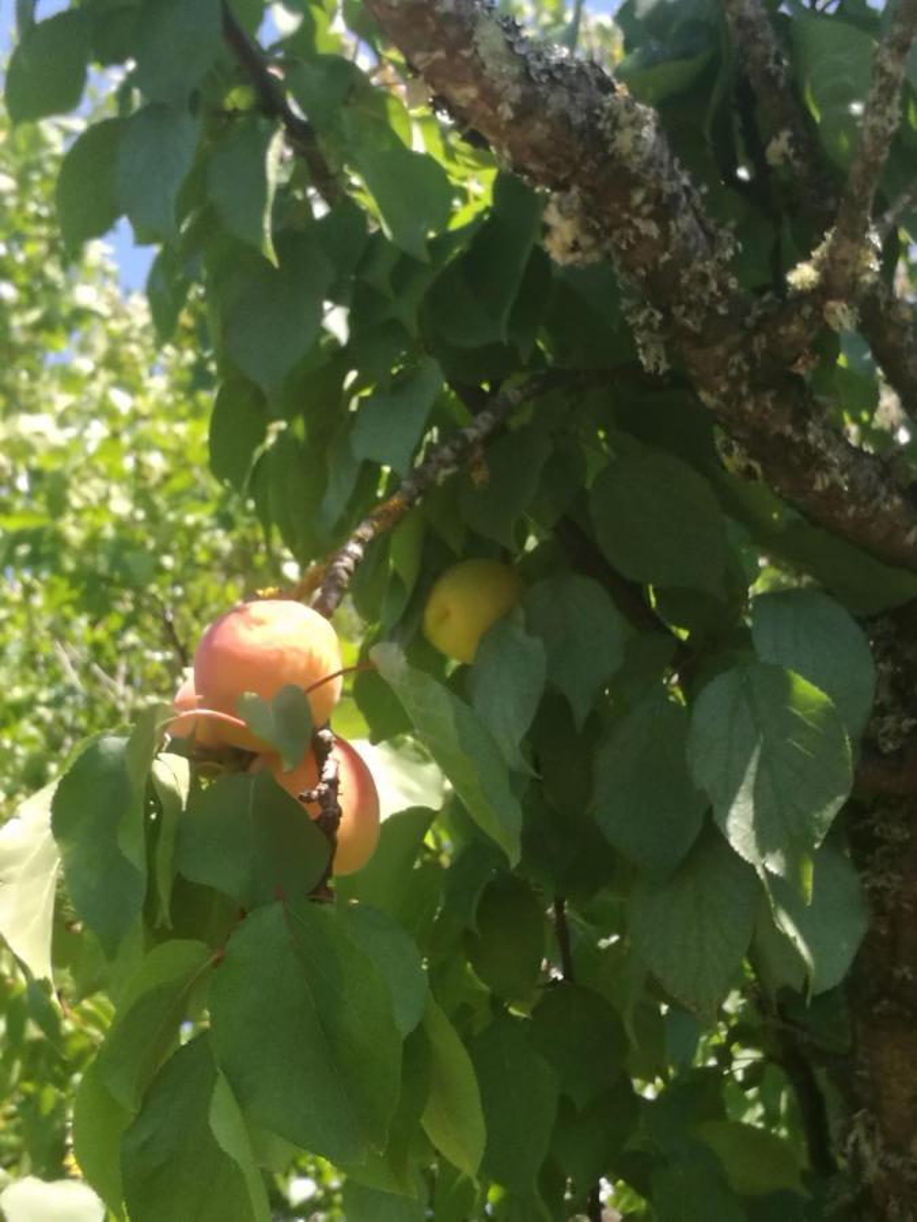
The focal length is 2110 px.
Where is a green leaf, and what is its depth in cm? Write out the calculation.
Position in the image: (306, 1031)
Opposite edges: (262, 909), (352, 1161)
Size in pixels = √((352 − 262)² + (1161 − 909)²) = 268 px
True size ≈ 7.2 cm
Depth = focal length × true size / size in pixels = 2110 × 7.2 / 268 = 56.7 cm
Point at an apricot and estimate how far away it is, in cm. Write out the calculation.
Position in the image: (266, 661)
Opposite edges: (197, 691), (336, 633)
Size in pixels = √((336 − 197)² + (691 − 633)²) = 151 px
True size ≈ 4.7 cm
Depth = focal length × true size / size in pixels = 2110 × 4.7 / 151 = 65.7 cm
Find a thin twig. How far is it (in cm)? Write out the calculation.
Position in the image: (419, 488)
Opposite edges: (313, 604), (535, 374)
Size in pixels = √((535 − 313)² + (604 − 374)²) = 320 px
True size ≈ 11.6 cm
Depth = focal length × true size / size in pixels = 2110 × 11.6 / 320 = 76.5 cm
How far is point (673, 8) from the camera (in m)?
0.940
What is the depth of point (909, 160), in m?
0.888
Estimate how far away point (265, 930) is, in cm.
57.7
